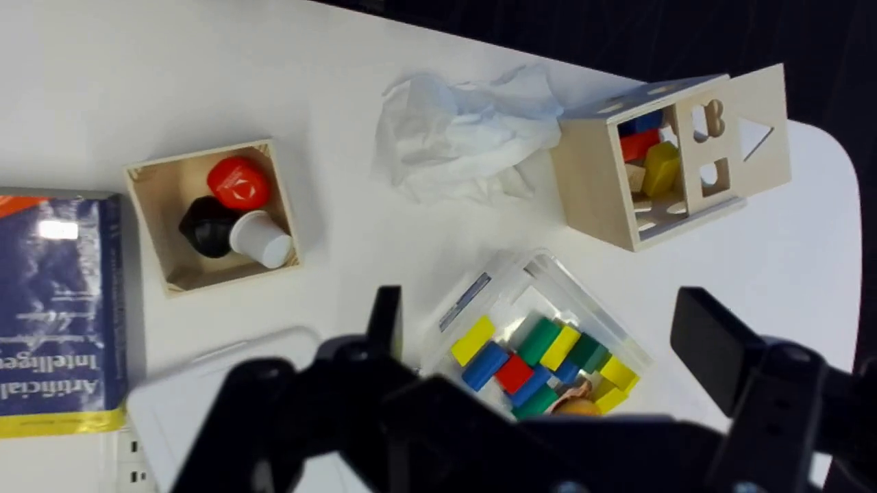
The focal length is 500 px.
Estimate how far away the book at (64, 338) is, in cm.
48.7
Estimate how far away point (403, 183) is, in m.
0.555
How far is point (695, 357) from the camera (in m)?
0.146
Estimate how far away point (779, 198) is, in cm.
71.0
